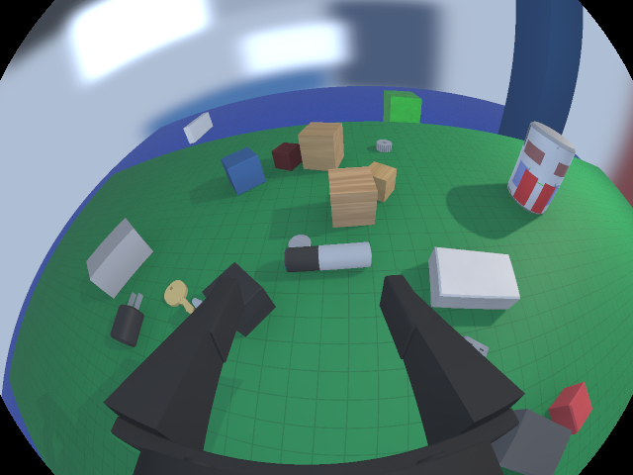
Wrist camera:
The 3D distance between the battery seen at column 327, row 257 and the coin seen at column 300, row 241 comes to 1.8 inches.
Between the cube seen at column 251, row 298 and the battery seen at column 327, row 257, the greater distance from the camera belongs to the battery.
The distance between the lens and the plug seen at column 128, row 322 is 5.6 inches.
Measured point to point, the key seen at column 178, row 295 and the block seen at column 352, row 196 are 7.5 inches apart.
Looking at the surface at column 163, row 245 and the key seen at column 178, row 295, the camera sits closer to the key seen at column 178, row 295.
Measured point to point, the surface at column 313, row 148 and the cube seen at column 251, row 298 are 8.1 inches apart.
